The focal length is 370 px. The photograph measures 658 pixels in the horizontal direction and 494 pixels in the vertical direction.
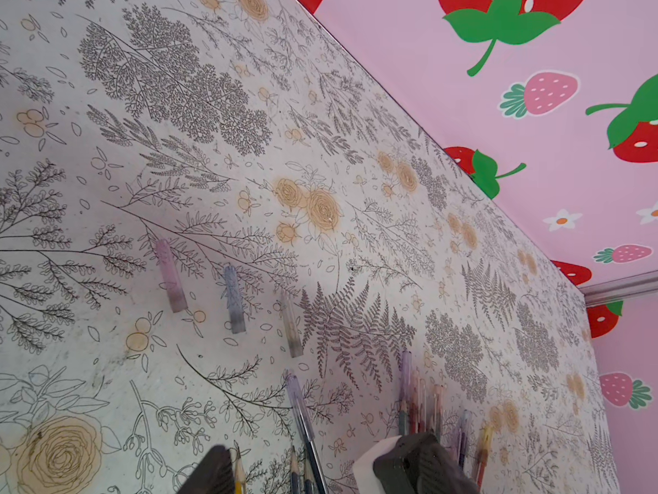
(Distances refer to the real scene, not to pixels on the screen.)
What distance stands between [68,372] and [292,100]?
302mm

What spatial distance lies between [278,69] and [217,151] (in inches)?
5.40

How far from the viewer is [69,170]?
23.5 cm

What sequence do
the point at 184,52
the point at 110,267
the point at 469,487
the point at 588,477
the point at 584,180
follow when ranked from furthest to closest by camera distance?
the point at 584,180 > the point at 588,477 > the point at 184,52 > the point at 110,267 > the point at 469,487

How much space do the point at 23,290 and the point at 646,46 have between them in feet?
2.200

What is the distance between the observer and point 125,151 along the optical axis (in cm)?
26.1

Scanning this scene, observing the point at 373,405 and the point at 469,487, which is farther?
the point at 373,405

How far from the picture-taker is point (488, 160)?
0.627 m

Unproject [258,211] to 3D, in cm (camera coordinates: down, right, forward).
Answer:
(-2.8, -6.1, 31.8)

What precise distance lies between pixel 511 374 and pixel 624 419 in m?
0.423

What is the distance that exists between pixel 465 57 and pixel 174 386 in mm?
510

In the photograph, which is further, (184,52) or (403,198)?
(403,198)

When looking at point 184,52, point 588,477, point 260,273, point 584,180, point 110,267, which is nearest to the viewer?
point 110,267

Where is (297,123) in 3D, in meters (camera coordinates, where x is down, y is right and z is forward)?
(-0.120, -0.033, 0.385)

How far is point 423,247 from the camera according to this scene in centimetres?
46.4

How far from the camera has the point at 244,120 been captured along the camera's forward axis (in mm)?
340

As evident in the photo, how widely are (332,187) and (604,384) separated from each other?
29.98 inches

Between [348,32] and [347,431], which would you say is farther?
[348,32]

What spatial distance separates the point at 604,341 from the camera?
0.799 m

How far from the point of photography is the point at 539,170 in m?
0.626

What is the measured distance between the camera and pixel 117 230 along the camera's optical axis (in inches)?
9.51

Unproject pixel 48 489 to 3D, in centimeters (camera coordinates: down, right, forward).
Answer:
(11.2, -13.8, 18.2)

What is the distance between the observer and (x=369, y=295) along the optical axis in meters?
0.374
